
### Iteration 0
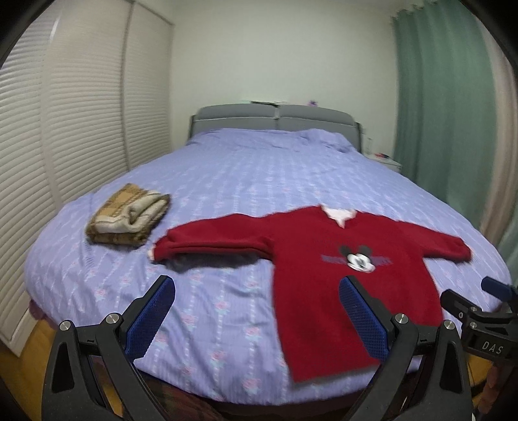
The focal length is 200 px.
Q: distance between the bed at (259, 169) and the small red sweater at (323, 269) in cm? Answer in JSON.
{"result_cm": 60}
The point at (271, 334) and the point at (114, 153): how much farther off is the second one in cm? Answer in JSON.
{"result_cm": 108}
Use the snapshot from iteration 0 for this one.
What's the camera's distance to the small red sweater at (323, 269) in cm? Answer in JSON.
{"result_cm": 34}
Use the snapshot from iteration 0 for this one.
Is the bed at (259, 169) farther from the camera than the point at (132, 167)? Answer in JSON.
{"result": false}

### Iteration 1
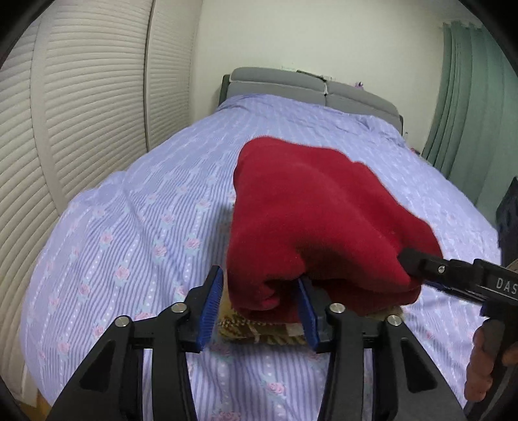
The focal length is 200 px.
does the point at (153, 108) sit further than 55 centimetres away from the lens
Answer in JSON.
{"result": true}
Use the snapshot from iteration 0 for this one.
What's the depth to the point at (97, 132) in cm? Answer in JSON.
{"result_cm": 107}
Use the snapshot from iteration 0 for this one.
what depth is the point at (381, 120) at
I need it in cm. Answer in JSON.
{"result_cm": 189}
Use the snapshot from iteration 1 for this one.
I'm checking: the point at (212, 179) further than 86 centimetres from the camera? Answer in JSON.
{"result": false}
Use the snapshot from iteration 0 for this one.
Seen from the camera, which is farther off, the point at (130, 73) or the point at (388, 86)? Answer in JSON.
{"result": "point at (388, 86)"}
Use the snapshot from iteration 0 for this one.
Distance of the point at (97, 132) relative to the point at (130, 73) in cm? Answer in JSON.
{"result_cm": 71}
